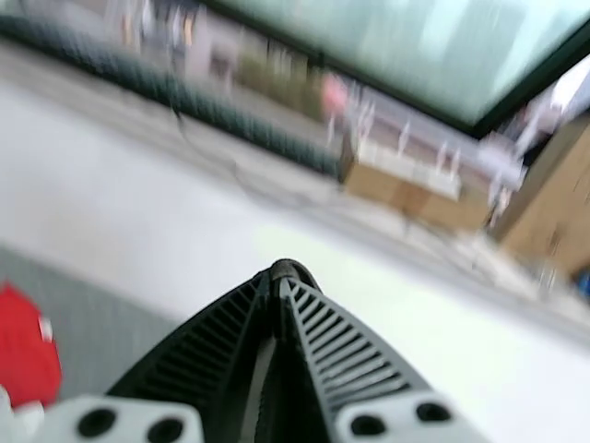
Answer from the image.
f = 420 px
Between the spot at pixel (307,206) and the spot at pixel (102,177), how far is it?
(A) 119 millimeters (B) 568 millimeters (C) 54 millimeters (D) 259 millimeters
(D)
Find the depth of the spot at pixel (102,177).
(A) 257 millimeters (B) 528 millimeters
(B)
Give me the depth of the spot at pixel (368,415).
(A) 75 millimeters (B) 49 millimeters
(A)
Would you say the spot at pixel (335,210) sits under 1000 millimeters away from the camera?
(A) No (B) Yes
(B)
